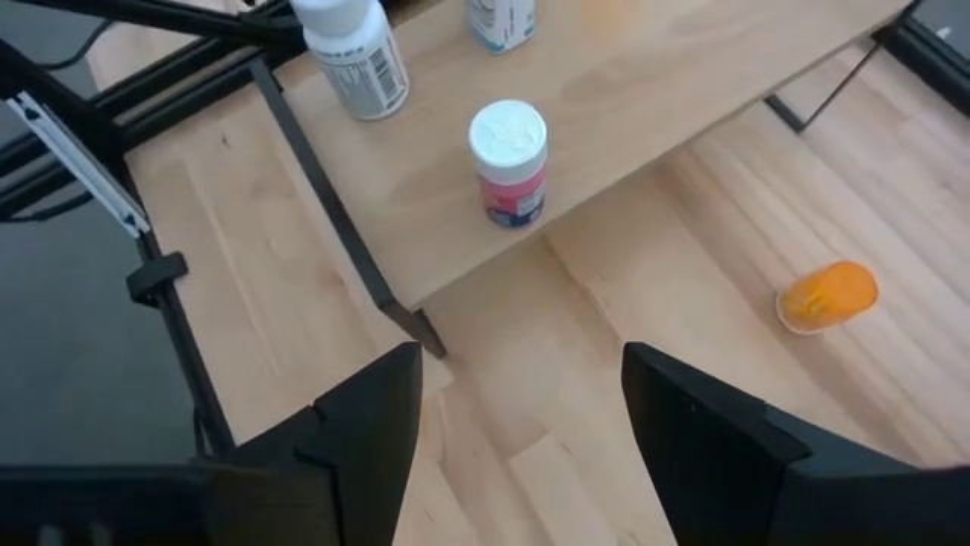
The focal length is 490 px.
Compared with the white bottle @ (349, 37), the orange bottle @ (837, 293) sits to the right in the photo.
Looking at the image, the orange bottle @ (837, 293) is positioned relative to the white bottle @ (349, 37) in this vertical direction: down.
